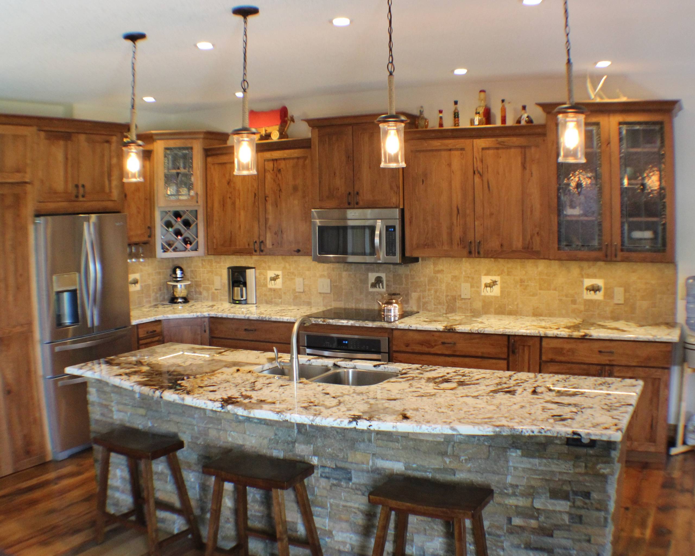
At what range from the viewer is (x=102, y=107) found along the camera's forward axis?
5578mm

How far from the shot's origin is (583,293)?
4.73 m

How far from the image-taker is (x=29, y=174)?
4.44m

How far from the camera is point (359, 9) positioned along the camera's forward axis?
299 cm

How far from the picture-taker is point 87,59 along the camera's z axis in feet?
12.7

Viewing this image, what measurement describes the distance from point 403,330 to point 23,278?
270 centimetres

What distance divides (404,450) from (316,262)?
303 centimetres

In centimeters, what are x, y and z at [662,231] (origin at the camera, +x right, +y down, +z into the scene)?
(211, -31, 423)

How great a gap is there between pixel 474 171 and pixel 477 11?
1.72 metres

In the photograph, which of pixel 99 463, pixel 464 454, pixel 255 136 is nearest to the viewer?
pixel 464 454

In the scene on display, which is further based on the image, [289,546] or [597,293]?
[597,293]

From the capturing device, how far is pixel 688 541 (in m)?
3.26

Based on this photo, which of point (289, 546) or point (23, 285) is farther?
point (23, 285)

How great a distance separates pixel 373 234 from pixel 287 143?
1.14 metres

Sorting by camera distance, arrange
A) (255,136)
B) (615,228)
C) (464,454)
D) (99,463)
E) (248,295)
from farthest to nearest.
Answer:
(248,295), (615,228), (99,463), (255,136), (464,454)

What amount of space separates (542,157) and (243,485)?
311 cm

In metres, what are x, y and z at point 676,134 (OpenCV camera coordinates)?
(2.32, -1.02, 4.47)

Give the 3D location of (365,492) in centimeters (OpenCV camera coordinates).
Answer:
(7, 91, 269)

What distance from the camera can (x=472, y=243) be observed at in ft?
15.5

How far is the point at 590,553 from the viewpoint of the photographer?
2373 millimetres

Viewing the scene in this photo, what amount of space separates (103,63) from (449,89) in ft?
8.37

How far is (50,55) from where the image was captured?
12.4 feet
